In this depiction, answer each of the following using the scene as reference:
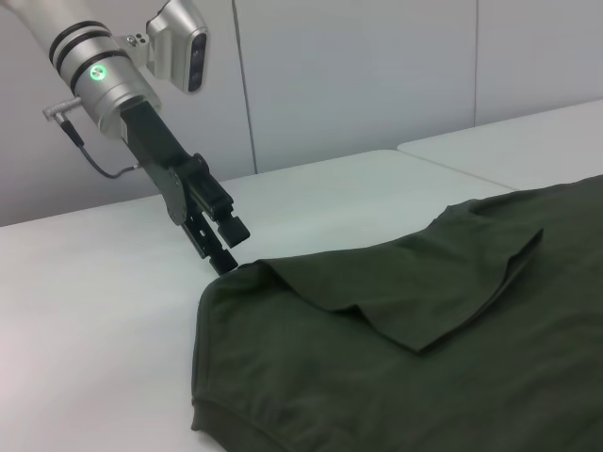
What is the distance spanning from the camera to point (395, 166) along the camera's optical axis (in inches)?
31.34

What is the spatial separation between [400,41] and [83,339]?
0.671 metres

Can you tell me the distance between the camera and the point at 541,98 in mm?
1026

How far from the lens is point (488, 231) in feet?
1.753

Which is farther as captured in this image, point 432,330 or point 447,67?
point 447,67

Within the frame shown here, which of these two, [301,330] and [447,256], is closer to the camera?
[301,330]

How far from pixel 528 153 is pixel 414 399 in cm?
56.0

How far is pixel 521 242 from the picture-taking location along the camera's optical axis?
0.496 metres

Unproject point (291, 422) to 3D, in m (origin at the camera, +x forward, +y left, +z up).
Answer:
(0.317, 0.009, -0.108)

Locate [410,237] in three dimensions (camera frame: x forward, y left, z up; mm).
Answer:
(520, -94, -10)

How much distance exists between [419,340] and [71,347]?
0.824 ft

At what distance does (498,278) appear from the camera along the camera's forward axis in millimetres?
451

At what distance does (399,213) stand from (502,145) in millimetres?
309

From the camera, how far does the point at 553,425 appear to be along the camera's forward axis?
0.298 metres

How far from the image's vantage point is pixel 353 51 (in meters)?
0.871

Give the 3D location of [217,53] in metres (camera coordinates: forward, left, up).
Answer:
(0.802, 0.126, 0.243)

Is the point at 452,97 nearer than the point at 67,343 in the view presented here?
No

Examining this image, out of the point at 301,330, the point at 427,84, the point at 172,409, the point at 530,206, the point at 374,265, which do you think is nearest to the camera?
the point at 172,409

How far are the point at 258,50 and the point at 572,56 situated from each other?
1.879 feet

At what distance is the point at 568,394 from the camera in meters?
0.321

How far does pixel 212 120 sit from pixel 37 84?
230mm

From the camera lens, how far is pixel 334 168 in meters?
0.815

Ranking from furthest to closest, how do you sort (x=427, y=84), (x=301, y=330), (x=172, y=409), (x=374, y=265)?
(x=427, y=84) > (x=374, y=265) > (x=301, y=330) > (x=172, y=409)
